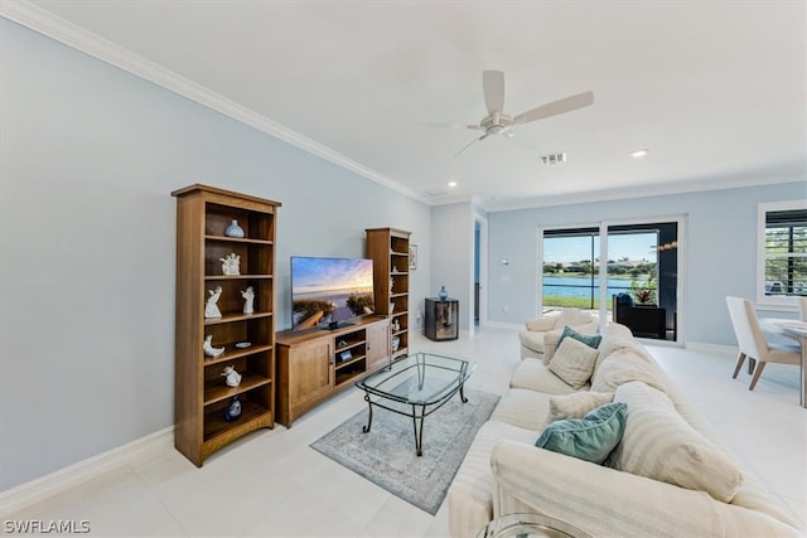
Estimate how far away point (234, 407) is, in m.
2.293
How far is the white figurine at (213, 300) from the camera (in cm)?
222.8
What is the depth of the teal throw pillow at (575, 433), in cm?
112.7
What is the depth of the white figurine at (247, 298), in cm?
250.2
